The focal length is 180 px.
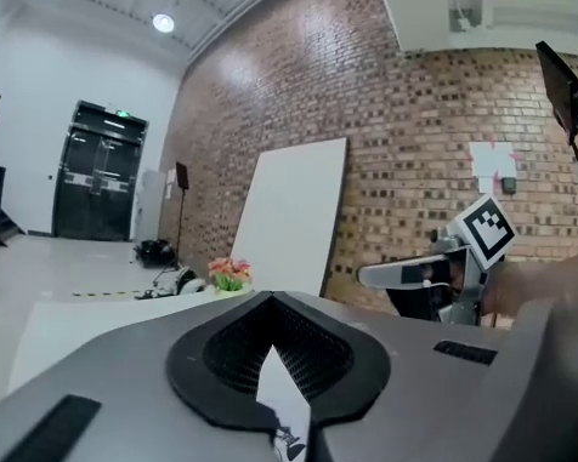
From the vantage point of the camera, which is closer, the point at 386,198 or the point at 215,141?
the point at 386,198

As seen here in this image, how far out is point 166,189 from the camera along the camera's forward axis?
3.429m

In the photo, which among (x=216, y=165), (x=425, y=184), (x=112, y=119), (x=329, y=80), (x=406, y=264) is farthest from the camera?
(x=112, y=119)

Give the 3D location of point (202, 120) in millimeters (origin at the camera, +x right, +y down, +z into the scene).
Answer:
(-1522, -1933, 2640)

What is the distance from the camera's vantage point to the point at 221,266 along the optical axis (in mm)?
654

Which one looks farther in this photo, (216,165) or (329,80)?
(216,165)

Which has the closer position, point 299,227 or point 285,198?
point 299,227

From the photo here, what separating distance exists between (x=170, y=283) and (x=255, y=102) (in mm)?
2587

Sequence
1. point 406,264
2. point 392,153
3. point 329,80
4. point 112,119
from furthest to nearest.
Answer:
point 112,119 → point 329,80 → point 392,153 → point 406,264

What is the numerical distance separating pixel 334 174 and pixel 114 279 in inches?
118.46

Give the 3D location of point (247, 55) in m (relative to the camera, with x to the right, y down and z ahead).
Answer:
(-0.593, -2.718, 2.012)

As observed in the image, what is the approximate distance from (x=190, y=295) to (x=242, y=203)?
4.520ft

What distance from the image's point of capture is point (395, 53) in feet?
3.180

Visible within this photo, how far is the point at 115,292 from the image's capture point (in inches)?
64.27

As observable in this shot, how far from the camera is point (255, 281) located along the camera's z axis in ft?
4.528

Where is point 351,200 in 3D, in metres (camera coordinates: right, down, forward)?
(0.450, -0.209, 1.281)

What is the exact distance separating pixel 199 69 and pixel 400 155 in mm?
4848

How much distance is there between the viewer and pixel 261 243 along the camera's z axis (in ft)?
4.722

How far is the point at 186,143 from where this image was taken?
9.761 feet

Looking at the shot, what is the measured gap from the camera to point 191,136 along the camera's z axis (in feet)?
9.382

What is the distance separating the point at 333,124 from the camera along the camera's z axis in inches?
52.51

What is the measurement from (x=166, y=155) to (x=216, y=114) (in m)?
2.250

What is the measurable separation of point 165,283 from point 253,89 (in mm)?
2925
